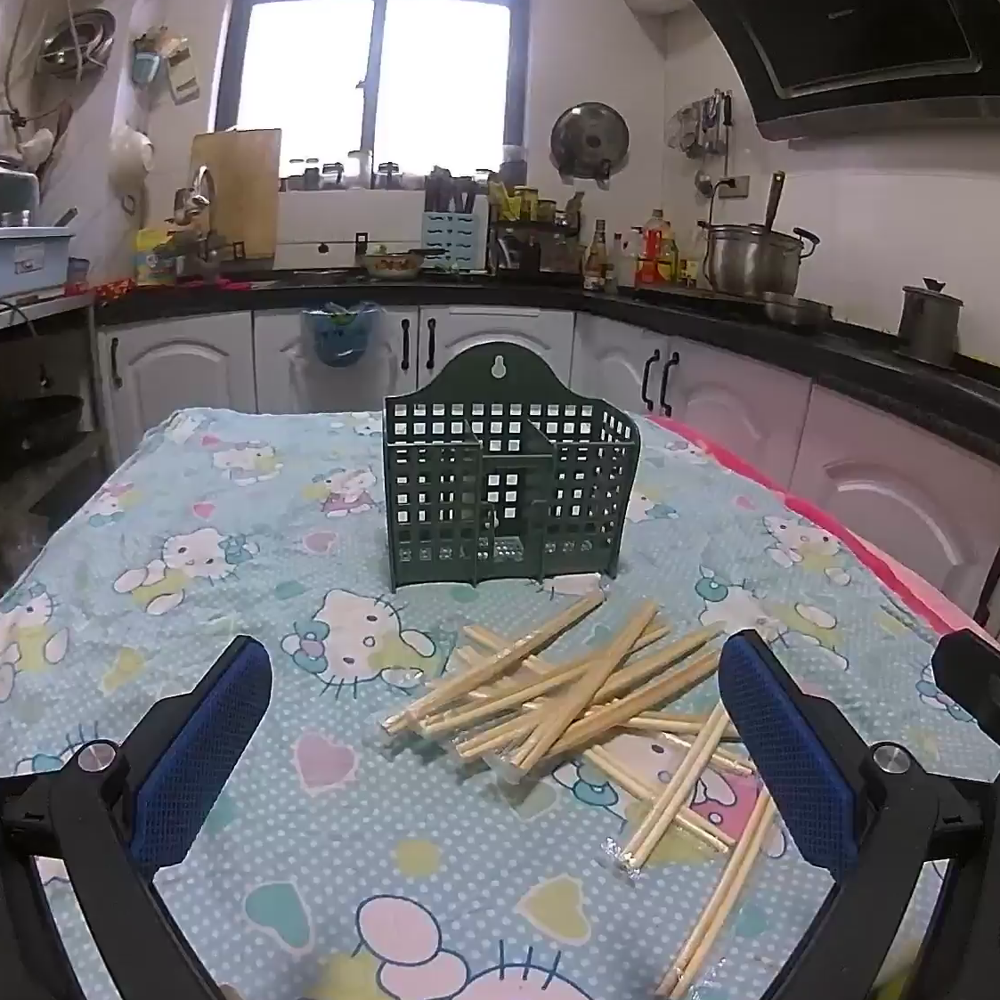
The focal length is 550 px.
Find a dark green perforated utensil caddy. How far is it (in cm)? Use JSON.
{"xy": [510, 476], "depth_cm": 37.7}
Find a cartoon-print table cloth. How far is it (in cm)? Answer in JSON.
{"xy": [401, 914], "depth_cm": 16.3}
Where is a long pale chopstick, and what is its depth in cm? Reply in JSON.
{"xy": [540, 637], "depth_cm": 32.5}
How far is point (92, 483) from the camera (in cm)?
115.5
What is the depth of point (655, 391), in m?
1.061
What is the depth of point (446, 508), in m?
0.370
